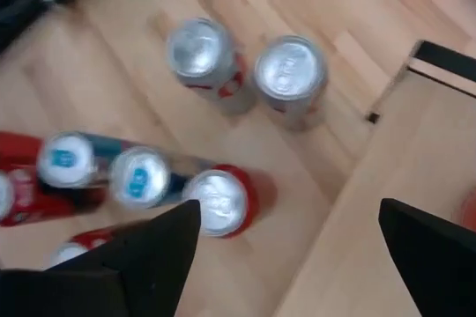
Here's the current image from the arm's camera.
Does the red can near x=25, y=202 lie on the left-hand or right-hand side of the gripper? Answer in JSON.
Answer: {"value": "left"}
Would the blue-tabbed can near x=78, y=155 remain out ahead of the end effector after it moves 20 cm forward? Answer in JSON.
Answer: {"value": false}
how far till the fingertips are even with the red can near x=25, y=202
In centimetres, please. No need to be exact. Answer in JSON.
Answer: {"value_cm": 15}
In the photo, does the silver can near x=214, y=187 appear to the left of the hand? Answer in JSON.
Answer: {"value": true}
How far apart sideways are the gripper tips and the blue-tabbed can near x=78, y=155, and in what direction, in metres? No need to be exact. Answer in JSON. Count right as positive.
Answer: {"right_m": -0.18}
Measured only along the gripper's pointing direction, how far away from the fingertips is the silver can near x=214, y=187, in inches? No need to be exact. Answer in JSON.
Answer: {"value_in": 5}
